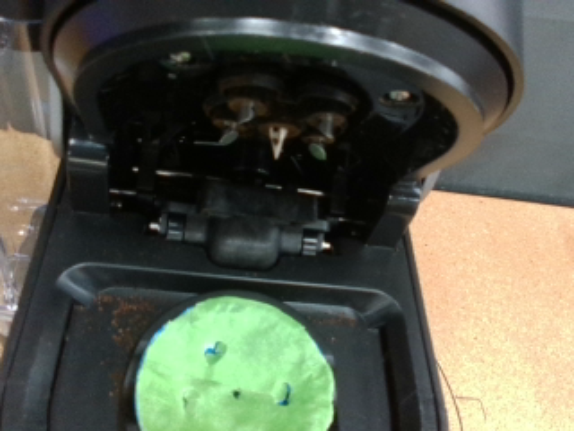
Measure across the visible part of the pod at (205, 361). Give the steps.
Actual size: about 5.4 cm
Opposite edges: (131, 361), (329, 361)
Apparent size = 329 - 131 = 198 px
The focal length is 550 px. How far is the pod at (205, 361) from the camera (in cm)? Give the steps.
Depth = focal length * actual size / apparent size = 550 * 5.4 / 198 = 15.0 cm
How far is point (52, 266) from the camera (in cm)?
15.5
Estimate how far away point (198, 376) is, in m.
0.145
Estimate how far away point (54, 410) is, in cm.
14.0
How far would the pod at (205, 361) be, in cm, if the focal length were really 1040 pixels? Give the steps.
Depth = focal length * actual size / apparent size = 1040 * 5.4 / 198 = 28.4 cm
